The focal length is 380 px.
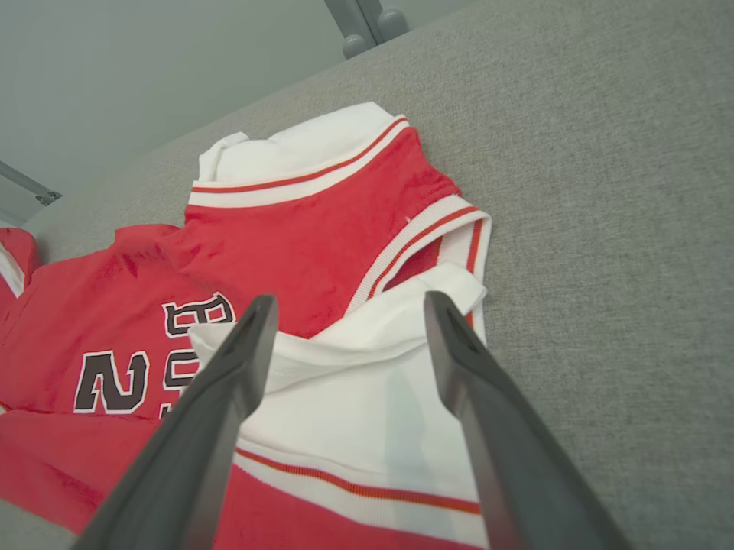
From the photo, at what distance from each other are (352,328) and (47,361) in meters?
0.274

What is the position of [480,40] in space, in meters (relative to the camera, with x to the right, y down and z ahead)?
(0.072, -0.148, 0.242)

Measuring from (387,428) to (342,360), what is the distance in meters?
0.031

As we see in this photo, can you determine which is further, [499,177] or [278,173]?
[278,173]

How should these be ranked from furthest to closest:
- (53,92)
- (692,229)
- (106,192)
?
(53,92)
(106,192)
(692,229)

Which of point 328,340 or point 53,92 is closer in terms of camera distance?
point 328,340

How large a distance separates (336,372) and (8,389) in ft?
1.016

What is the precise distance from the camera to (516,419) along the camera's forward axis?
2.80 inches

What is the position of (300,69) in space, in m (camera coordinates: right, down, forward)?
(-0.110, -0.346, 0.625)

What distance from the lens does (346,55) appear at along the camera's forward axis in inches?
23.26

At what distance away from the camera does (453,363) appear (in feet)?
0.278

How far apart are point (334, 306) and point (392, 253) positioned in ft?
0.123

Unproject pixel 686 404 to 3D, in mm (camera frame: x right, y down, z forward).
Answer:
(101, 41, 125)

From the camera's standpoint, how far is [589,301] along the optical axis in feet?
0.484

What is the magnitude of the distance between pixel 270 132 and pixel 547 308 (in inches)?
9.74

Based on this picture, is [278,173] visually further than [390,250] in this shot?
Yes

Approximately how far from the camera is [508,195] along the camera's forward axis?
18.0cm

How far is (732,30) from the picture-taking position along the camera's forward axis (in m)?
0.173

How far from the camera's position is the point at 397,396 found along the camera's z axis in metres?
0.149

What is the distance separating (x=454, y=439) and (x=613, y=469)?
4.9 centimetres

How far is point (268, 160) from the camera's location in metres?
0.230

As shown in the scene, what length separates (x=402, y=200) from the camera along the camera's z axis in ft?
0.610

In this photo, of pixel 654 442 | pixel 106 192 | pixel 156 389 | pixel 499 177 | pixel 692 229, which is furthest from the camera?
pixel 106 192
